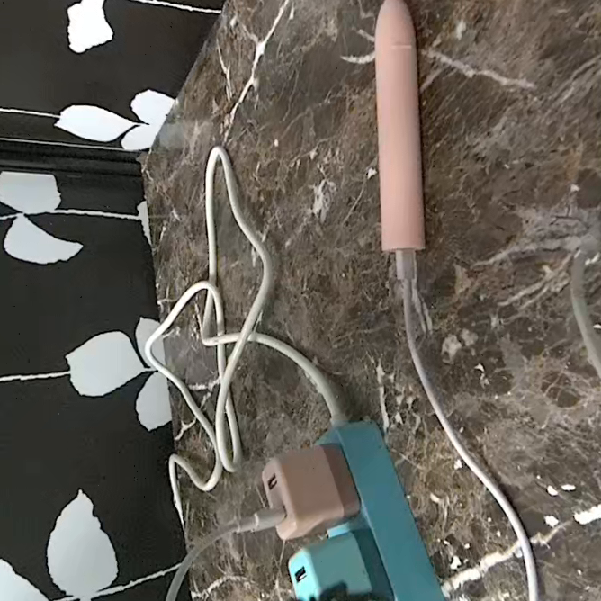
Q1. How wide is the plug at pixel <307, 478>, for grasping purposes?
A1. roughly 5.0 centimetres

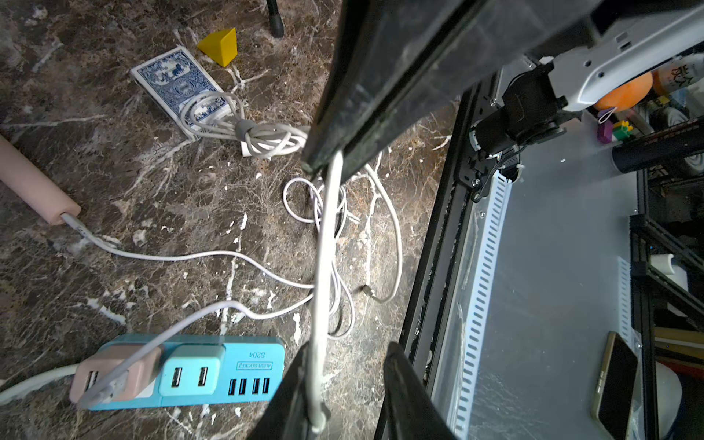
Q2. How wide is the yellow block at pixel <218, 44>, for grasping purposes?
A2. roughly 4.6 centimetres

